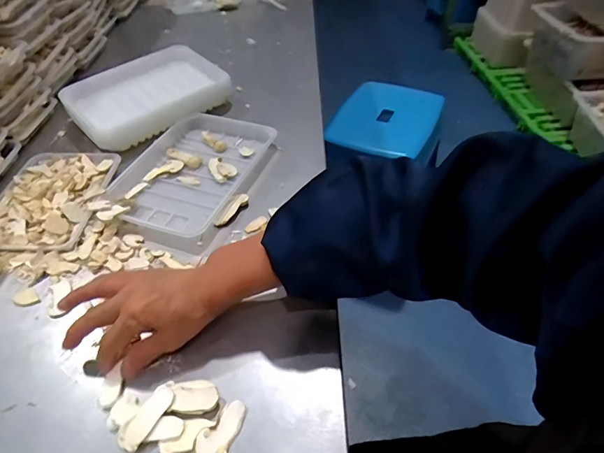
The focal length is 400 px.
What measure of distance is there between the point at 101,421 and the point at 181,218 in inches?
9.60

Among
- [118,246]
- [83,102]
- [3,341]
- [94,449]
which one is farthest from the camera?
[83,102]

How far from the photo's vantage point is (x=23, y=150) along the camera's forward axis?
2.043ft

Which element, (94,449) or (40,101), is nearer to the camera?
(94,449)

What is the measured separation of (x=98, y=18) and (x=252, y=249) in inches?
30.66

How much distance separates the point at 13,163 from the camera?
1.990ft

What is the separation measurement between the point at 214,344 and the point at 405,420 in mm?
806

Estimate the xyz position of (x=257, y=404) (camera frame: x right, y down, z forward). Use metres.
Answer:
(-0.040, 0.159, 0.361)

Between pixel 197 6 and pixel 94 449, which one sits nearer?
pixel 94 449

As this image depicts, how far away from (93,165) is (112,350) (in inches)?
12.56

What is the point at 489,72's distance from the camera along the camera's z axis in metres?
1.97

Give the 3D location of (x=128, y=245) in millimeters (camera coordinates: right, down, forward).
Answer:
(-208, 23, 484)

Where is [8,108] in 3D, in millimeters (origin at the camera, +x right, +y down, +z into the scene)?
(-438, -175, 602)

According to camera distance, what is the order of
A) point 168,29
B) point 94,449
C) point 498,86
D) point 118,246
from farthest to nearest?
point 498,86, point 168,29, point 118,246, point 94,449

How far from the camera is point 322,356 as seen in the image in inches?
15.16

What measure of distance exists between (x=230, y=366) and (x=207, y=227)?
185 mm

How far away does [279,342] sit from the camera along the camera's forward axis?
40.0 centimetres

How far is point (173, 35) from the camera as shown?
0.90 meters

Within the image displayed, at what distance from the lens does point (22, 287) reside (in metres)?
0.45

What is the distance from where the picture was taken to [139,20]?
970 mm

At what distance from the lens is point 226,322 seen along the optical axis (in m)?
0.41

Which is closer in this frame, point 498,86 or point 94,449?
point 94,449

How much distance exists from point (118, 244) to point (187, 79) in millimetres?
338
